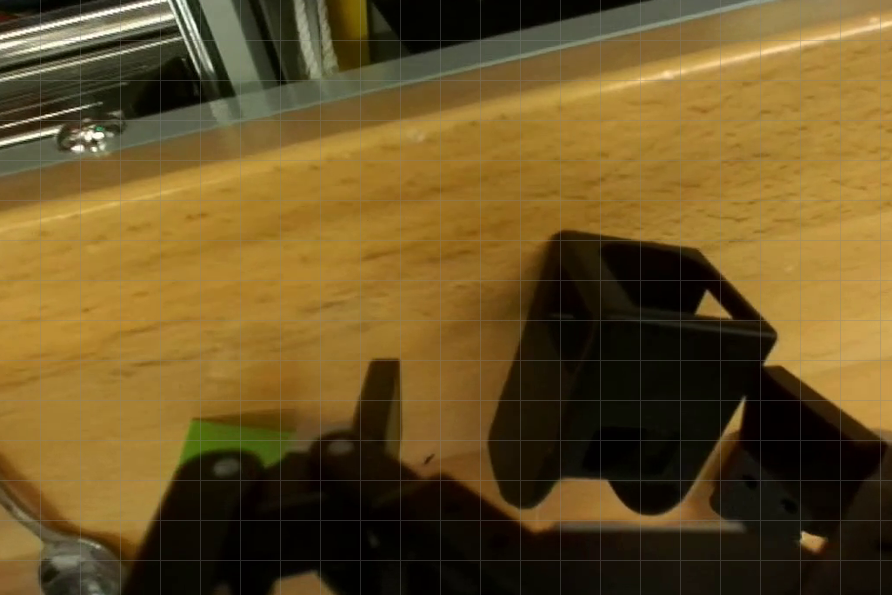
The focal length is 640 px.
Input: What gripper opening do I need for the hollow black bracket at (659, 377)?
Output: approximately 5.7 cm
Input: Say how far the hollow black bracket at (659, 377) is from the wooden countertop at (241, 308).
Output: approximately 11.1 cm
